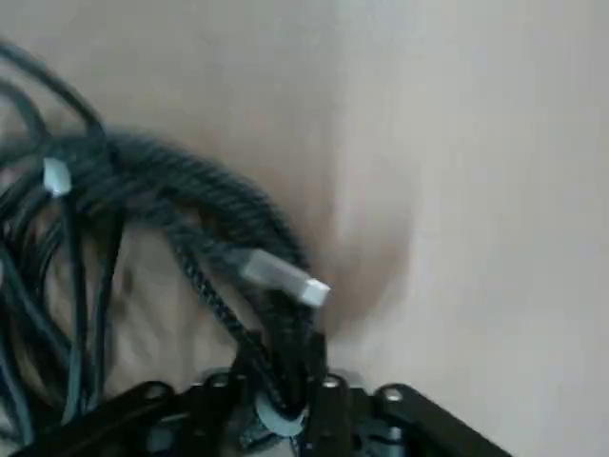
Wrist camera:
Operator: From where this photo was taken, how far away is the silver plug at pixel (x=285, y=276), in cm? Roughly is fine. Number only.
Robot: 12
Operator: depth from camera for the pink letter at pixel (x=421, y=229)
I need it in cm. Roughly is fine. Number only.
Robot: No pink letter in this image.
